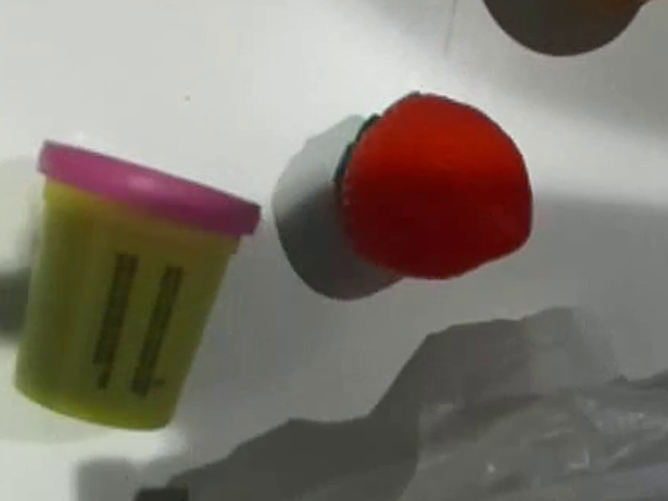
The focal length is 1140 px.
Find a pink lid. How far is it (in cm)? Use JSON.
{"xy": [142, 189], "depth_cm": 23.8}
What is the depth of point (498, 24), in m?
0.307
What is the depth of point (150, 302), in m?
0.245
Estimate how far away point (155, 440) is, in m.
0.293
